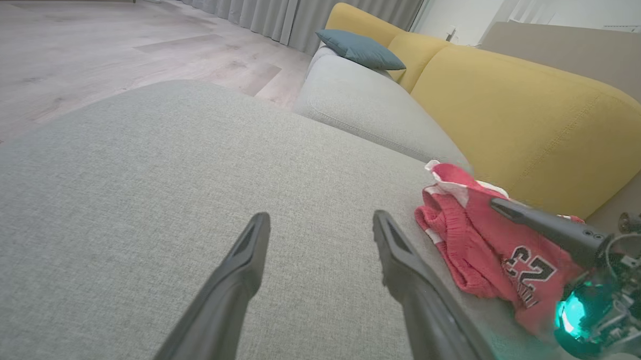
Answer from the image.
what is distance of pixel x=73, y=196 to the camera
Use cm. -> 19 centimetres.
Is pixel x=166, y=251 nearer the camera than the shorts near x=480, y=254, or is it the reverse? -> Pixel x=166, y=251.
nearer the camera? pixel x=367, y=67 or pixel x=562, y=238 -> Pixel x=562, y=238.
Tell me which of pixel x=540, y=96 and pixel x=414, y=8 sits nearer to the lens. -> Pixel x=540, y=96.
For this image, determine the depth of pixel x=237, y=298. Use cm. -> 7 centimetres.
